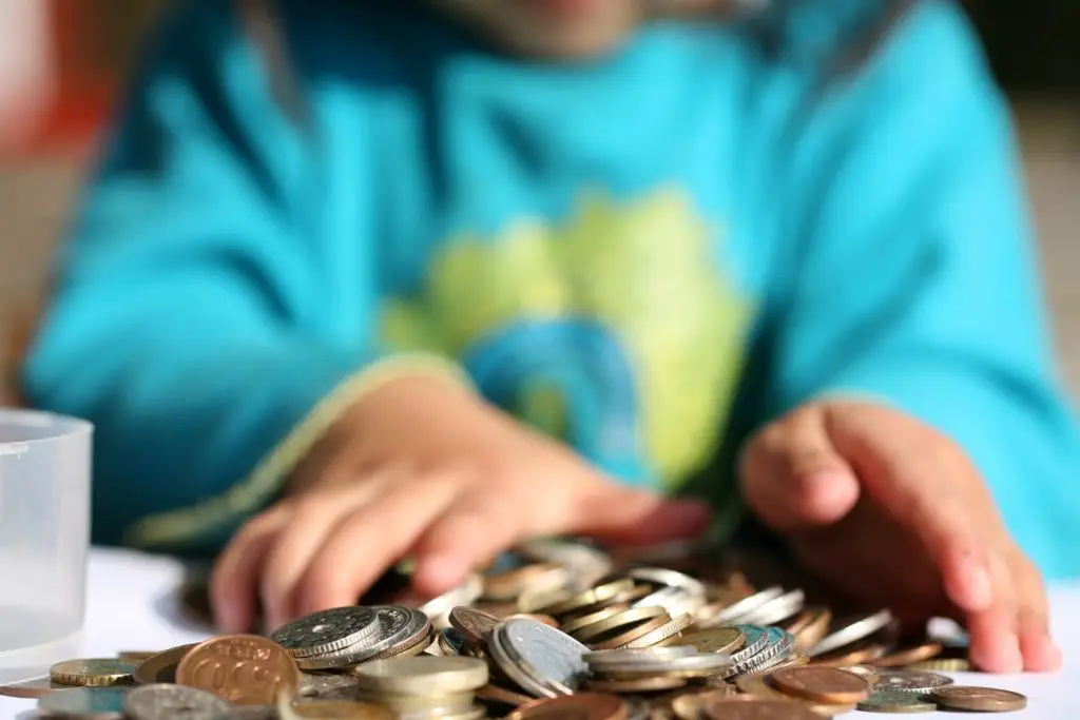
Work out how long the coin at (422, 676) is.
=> ~24 mm.
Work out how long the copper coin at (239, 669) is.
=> ~22 mm.
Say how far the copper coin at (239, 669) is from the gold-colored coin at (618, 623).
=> ~73 mm.
